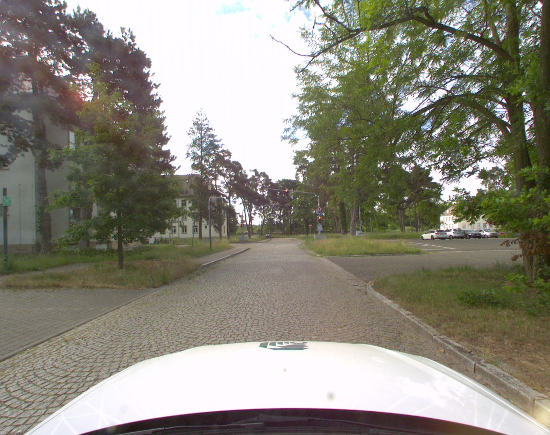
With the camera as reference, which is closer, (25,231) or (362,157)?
(362,157)

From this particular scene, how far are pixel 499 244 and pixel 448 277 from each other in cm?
363

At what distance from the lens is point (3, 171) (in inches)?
893

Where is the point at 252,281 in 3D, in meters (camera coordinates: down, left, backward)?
(2.00, 0.68, -9.14)

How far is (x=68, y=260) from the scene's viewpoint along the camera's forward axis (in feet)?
51.9

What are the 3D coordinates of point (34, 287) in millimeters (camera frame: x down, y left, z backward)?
(2155, 7470, -9197)

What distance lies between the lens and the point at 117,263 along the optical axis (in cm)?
1415

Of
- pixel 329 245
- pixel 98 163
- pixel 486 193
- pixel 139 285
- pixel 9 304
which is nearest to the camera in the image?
pixel 486 193

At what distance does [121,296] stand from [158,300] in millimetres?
1500

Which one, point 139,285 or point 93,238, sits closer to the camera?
point 139,285

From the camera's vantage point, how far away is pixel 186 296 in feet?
25.2

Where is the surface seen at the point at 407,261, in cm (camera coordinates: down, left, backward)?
(206, -629, -1371)

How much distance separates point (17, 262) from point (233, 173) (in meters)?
44.0

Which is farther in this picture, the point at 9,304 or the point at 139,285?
the point at 139,285

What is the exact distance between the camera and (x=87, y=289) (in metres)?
9.05

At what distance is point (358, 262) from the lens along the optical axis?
46.6ft

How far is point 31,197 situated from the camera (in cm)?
2251

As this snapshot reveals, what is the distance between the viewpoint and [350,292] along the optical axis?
757cm

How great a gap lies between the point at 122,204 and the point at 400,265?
37.9 feet

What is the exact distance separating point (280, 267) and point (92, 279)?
6.93 metres

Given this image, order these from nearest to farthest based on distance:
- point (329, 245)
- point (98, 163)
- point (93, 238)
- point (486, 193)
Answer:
point (486, 193) → point (98, 163) → point (93, 238) → point (329, 245)

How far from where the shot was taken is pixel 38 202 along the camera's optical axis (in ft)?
64.3

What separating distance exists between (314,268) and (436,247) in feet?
50.9
